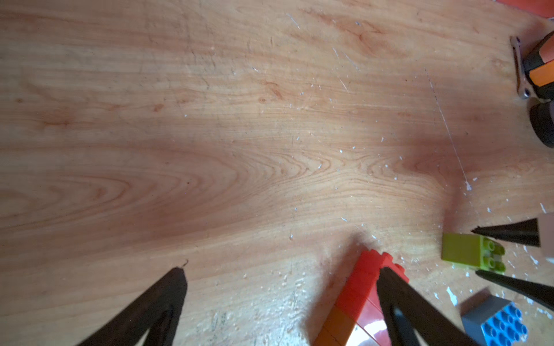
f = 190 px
vertical distance from gripper axis to the studded blue brick located at (493,325) (gripper frame)? Answer in a sentence.
In the wrist camera image, the vertical offset of the studded blue brick located at (493,325) from the gripper's pointing line is 0.150 metres down.
Is the studded blue brick located at (493,325) still farther away than 0.04 metres along the line the tool tip is pointing?
yes
